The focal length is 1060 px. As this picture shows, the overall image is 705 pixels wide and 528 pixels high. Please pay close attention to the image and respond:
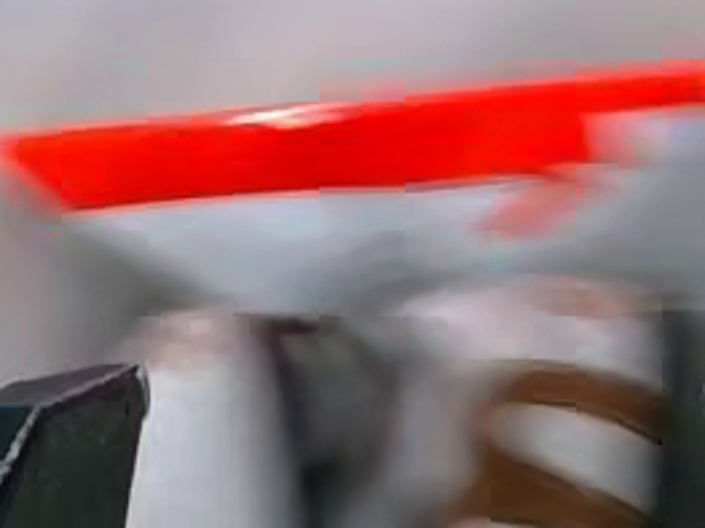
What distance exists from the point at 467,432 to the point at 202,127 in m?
0.08

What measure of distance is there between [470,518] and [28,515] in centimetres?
11.0

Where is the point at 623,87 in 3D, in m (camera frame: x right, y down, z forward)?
(0.046, -0.030, 0.181)

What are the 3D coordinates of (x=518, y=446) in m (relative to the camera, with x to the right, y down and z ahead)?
(0.028, 0.030, 0.175)

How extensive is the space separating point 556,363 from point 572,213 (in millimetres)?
34

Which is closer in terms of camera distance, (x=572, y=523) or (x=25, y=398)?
(x=25, y=398)

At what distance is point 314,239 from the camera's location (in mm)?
225

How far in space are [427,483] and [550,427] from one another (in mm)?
23

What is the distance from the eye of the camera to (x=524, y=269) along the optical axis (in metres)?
0.22

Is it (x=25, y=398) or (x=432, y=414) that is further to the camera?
(x=432, y=414)

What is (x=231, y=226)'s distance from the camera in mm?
225

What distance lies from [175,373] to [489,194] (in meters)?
0.07

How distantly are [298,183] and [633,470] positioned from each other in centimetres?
8.6

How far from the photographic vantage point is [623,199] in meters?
0.20

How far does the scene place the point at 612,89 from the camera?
182mm

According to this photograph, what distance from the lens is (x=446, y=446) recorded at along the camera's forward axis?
0.587ft

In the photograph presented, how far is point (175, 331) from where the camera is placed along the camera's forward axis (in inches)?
7.88

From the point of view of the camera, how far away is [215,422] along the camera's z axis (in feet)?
0.60

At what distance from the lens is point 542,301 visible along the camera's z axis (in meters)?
0.20

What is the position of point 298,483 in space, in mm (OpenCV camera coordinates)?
(-9, 37, 177)
